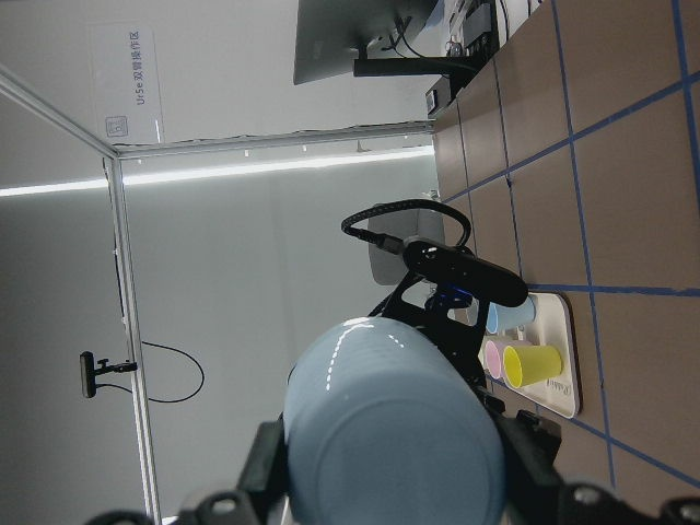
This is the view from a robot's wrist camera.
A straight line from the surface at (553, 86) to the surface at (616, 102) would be 169 mm long.
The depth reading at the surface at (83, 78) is 2513 mm.
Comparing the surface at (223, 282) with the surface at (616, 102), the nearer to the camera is the surface at (616, 102).
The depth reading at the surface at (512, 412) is 1167 mm.
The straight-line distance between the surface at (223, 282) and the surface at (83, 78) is 1278 mm.
